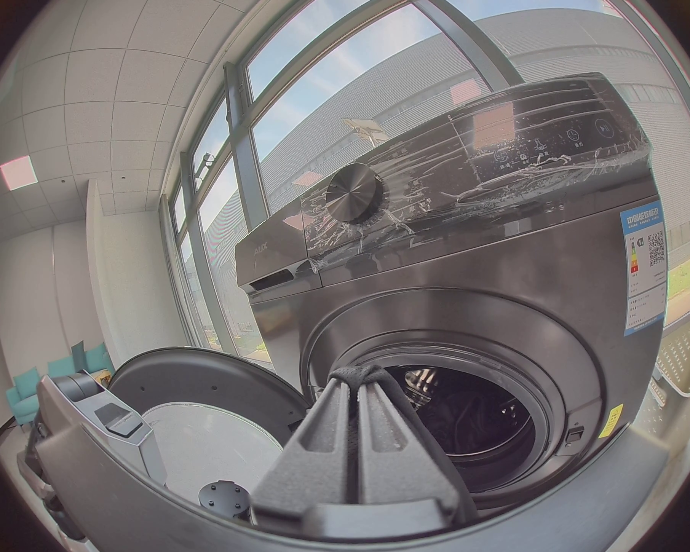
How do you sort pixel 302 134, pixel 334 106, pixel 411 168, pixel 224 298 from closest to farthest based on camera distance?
pixel 411 168, pixel 334 106, pixel 302 134, pixel 224 298

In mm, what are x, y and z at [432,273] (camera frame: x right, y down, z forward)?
(79, -2, 169)

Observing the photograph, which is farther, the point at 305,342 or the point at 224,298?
the point at 224,298

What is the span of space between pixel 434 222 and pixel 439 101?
2.910 ft

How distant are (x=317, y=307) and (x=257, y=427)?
0.777 feet

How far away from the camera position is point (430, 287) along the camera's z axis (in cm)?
17.5

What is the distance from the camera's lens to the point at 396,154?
0.164m

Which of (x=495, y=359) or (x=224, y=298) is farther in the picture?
(x=224, y=298)

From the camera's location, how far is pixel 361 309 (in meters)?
0.226

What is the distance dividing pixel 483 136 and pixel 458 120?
0.027 meters

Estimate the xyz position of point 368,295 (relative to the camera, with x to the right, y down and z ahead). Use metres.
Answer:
(0.025, 0.021, 0.214)

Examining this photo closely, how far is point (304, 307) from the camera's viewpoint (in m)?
0.275

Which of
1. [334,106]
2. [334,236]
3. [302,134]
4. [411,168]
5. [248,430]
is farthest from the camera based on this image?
[302,134]

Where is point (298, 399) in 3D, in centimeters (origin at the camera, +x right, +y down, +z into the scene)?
(-8.0, 21.3, 30.2)

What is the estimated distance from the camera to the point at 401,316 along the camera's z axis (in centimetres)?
20.4

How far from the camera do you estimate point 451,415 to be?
355 mm

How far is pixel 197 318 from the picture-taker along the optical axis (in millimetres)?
3005

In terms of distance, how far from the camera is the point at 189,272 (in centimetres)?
291.4

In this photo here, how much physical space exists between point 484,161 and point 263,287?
0.341 m

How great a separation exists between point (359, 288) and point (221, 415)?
0.304 meters

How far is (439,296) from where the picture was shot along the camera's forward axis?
0.568 feet

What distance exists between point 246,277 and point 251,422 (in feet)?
0.824

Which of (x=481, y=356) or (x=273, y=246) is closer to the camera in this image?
(x=481, y=356)
